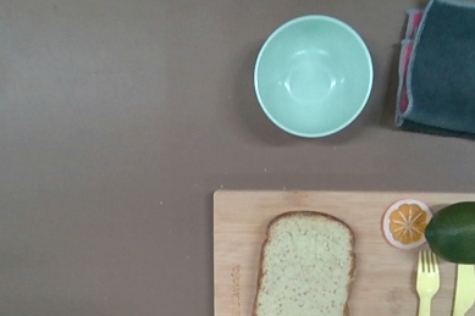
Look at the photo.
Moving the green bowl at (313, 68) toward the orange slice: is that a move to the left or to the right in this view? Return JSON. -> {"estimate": "right"}
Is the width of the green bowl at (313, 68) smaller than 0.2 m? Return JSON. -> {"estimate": true}
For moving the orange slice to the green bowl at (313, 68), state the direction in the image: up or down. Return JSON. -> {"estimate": "up"}
